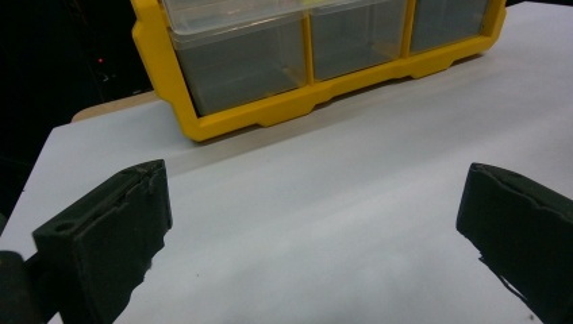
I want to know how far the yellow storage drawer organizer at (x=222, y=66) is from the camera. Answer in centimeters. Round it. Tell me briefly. Approximately 26 centimetres.
